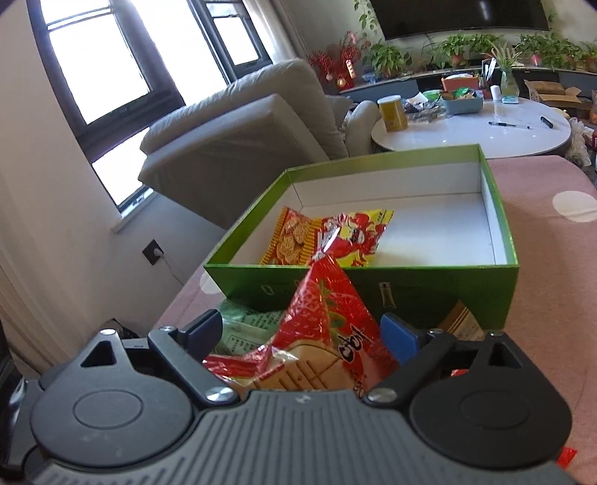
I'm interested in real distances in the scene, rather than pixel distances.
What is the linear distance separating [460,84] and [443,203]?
988mm

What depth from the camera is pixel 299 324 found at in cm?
13.2

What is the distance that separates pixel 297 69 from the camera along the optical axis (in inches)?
21.11

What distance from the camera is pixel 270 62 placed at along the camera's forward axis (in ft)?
6.57

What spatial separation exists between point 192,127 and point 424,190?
59.3cm

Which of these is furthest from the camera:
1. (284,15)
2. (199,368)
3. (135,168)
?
(284,15)

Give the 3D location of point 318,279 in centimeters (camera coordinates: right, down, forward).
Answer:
(0.9, 1.7, 14.6)

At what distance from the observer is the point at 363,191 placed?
37.4 cm

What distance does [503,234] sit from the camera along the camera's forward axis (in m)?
0.17

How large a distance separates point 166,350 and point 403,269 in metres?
0.14

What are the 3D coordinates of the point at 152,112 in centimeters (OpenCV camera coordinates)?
(-76.0, -69.3, 114.4)

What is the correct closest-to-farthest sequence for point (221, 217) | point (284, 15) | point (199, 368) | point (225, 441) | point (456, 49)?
point (225, 441)
point (199, 368)
point (221, 217)
point (456, 49)
point (284, 15)

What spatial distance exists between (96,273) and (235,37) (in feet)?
6.63

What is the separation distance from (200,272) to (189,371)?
14.38 inches

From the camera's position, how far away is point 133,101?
1035 millimetres

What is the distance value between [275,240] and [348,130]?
2.037 feet

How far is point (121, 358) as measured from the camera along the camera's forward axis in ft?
0.21

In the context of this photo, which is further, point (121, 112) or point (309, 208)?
point (121, 112)

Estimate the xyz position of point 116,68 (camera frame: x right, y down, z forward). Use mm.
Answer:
(-943, -916, 948)

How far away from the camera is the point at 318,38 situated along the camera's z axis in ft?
6.56

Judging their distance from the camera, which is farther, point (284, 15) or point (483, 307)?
point (284, 15)

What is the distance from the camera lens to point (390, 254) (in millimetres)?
285

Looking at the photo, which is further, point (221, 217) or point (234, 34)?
point (234, 34)
